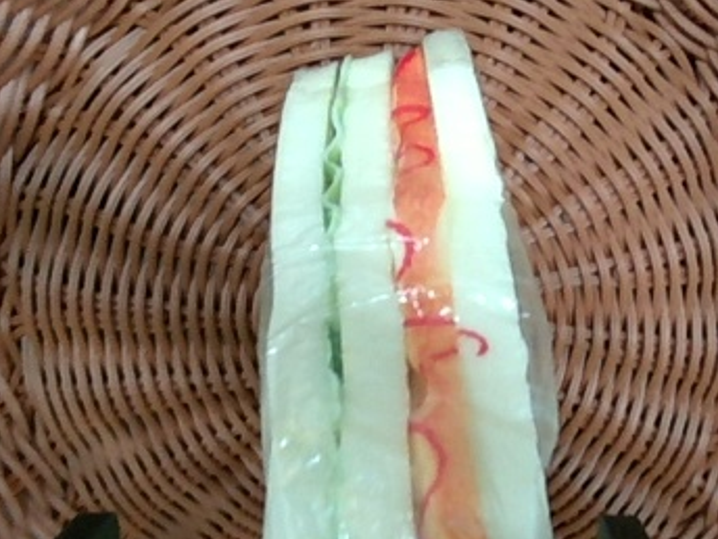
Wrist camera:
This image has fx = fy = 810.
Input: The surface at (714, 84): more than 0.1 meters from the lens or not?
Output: Yep
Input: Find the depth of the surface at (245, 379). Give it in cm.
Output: Approximately 23.6 centimeters
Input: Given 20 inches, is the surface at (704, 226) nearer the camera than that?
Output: Yep
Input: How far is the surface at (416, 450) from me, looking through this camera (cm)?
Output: Approximately 13.8 centimeters
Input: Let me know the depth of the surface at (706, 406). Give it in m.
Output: Approximately 0.226 meters
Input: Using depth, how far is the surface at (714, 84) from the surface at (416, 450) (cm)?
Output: Approximately 14.0 centimeters
